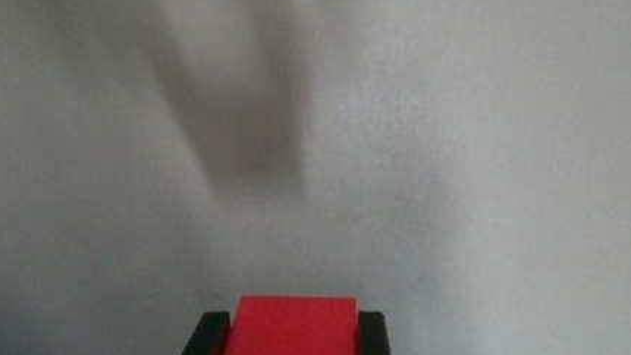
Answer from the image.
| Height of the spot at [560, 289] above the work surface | 0.0 centimeters |
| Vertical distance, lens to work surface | 19.9 centimeters |
